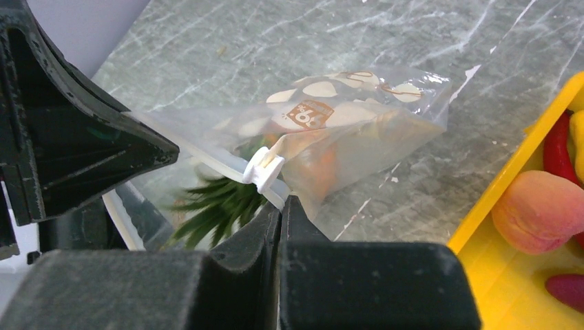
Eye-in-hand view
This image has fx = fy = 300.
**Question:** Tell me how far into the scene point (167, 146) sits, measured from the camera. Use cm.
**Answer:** About 18.5 centimeters.

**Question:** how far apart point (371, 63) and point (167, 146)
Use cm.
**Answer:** About 30.9 centimeters.

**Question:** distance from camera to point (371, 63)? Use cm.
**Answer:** About 40.2 centimeters.

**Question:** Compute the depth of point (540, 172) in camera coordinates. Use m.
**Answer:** About 0.284 meters.

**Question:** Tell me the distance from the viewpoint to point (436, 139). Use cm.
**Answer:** About 36.6 centimeters.

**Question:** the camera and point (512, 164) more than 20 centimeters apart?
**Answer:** Yes.

